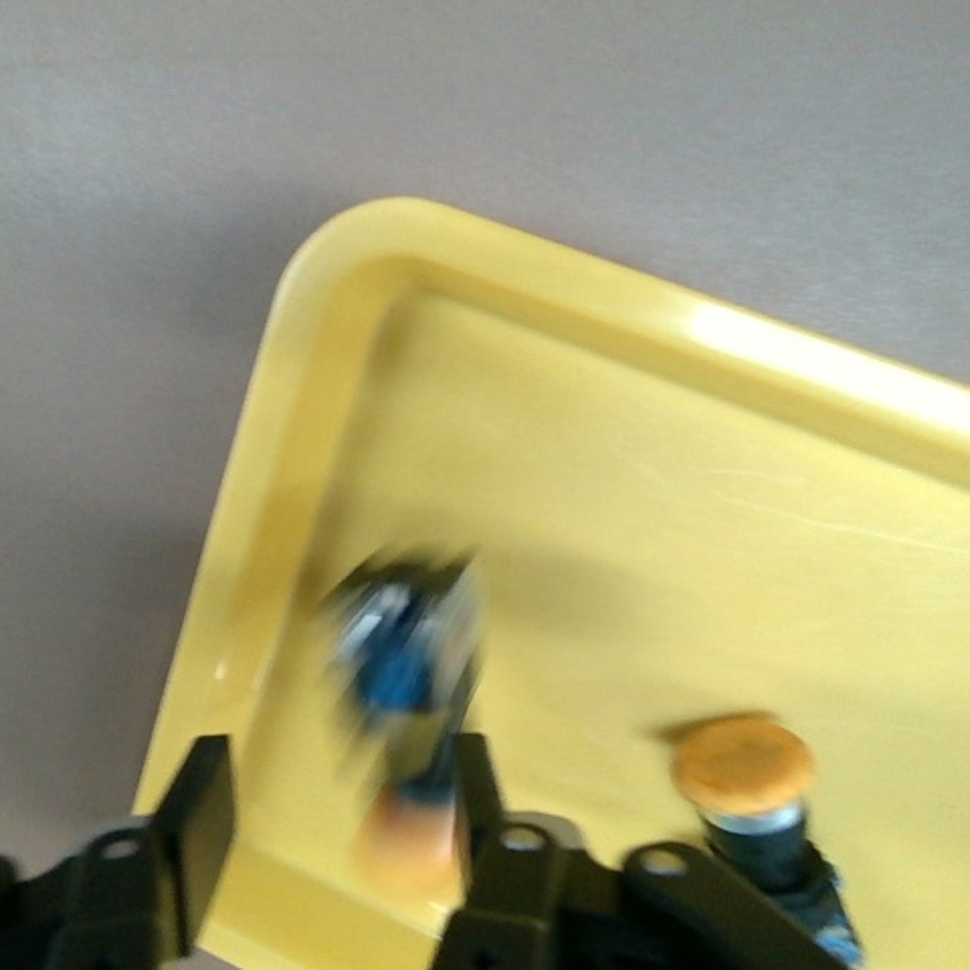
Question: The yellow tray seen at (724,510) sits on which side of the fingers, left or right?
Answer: right

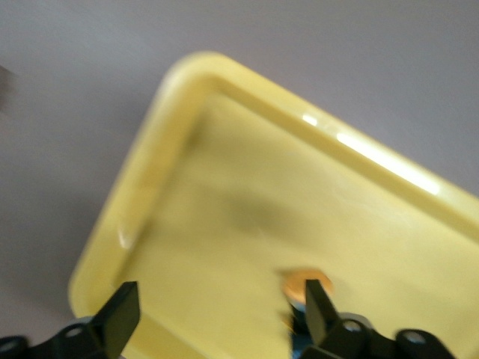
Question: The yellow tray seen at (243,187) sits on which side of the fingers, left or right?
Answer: right

